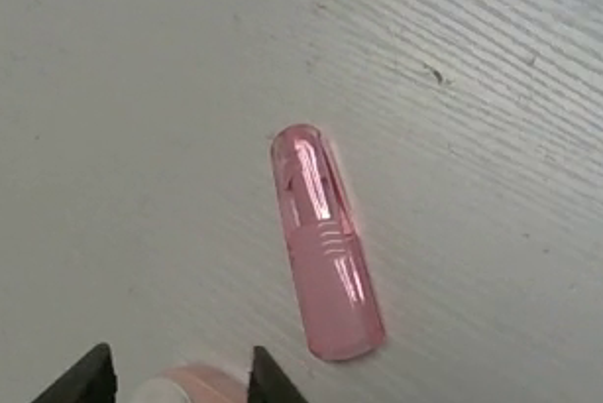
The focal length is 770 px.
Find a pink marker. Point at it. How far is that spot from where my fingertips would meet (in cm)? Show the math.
Where the fingertips would meet: at (180, 362), depth: about 14.9 cm
Pink marker: at (340, 315), depth: about 26.9 cm
Forward = object depth - fingertip depth = 26.9 - 14.9 = 12.0 cm
Right of the fingertips: about 5.1 cm
Down from the fingertips: about -0.3 cm
Distance = sqrt(forward^2 + right^2 + down^2) = sqrt(12.0^2 + 5.1^2 + (-0.3)^2) = 13.0 cm
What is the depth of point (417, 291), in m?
0.270
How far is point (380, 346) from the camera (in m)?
0.276
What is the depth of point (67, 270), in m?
0.328
